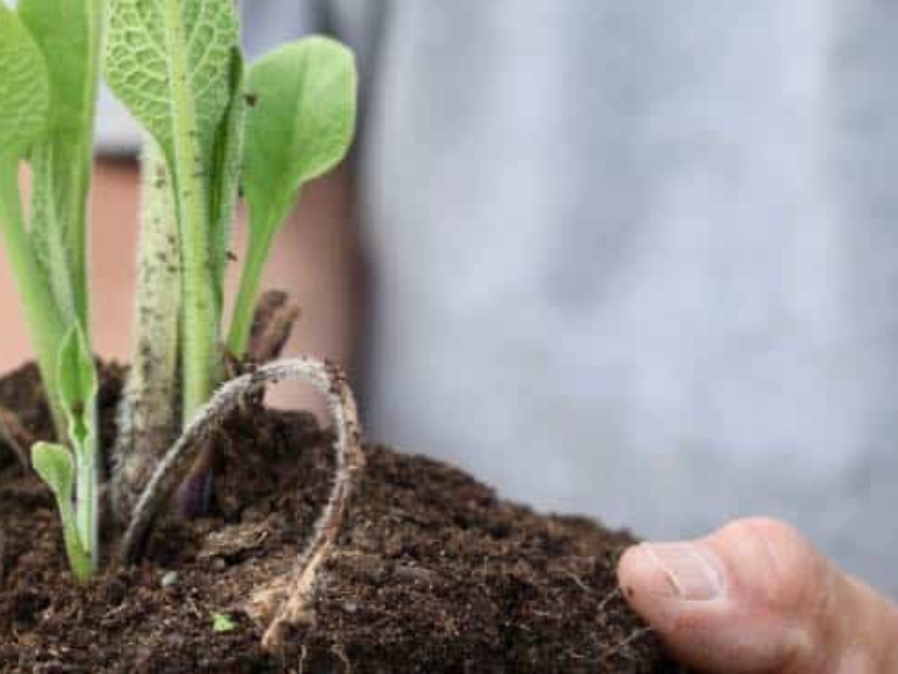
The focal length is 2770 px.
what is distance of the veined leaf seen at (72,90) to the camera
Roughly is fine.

548 mm

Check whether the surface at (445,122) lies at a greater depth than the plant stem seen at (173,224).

yes

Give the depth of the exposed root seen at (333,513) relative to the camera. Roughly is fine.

478 mm

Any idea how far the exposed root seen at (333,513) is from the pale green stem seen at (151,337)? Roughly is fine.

71 mm

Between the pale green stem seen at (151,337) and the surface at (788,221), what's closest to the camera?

the pale green stem seen at (151,337)

